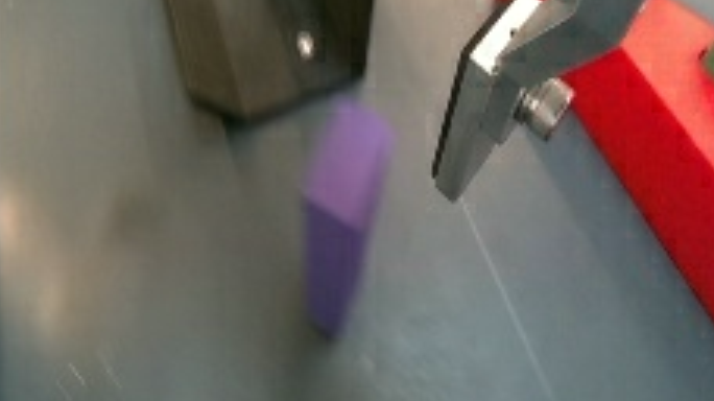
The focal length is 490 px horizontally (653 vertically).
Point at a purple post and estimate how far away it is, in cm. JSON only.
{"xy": [346, 177], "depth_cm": 16.2}
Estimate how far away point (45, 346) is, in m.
0.236
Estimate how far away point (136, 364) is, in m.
0.234
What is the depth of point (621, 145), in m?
0.270
